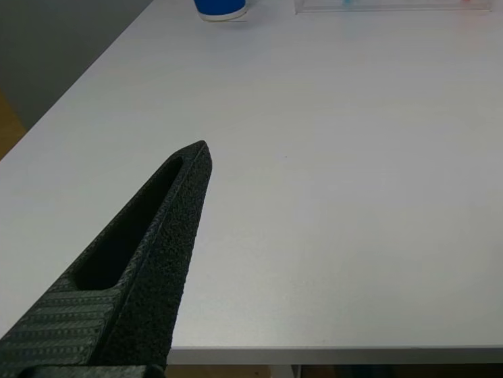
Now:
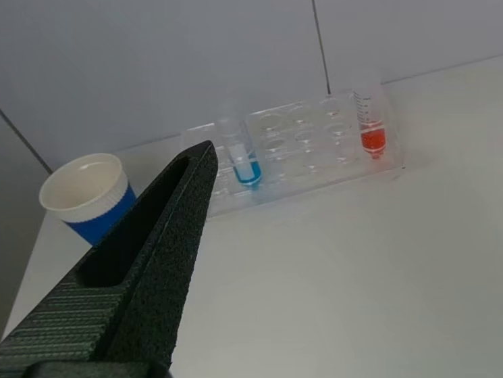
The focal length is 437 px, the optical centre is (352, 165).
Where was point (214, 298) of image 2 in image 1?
[293, 50]
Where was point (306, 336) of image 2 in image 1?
[372, 82]
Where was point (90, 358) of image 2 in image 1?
on the gripper
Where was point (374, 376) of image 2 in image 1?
[431, 113]
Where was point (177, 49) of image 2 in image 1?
out of view
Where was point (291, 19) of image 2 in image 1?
out of view
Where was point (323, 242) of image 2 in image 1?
[404, 36]
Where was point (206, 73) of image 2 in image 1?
out of view
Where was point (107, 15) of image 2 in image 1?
out of view
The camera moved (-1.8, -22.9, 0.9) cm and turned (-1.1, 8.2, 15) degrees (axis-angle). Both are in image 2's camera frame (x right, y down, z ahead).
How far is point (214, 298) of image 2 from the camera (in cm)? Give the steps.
Same point in image 1: (293, 50)
Lens distortion: small
Without the rotation = (293, 50) rotated by (1.1, -8.2, -15) degrees = (197, 65)
Shift in y = 65 − 298 = -233 px
Pixels from centre = 65 − 165 = -100 px
Depth = (focal length × move down − pixels from centre × move ahead) ÷ shift = (437 × (-22.9) − (-100) × 0.9) ÷ (-233) = (-10007.3 − (-90)) ÷ (-233) = -9917.3 ÷ (-233) = 42.6 cm
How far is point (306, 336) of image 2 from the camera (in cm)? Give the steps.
Same point in image 1: (372, 82)
Lens distortion: small
Without the rotation = (372, 82) rotated by (1.1, -8.2, -15) degrees = (286, 79)
Shift in y = 79 − 336 = -257 px
Pixels from centre = 79 − 165 = -86 px
Depth = (focal length × move down − pixels from centre × move ahead) ÷ shift = (437 × (-22.9) − (-86) × 0.9) ÷ (-257) = (-10007.3 − (-77.4)) ÷ (-257) = -9929.9 ÷ (-257) = 38.6 cm
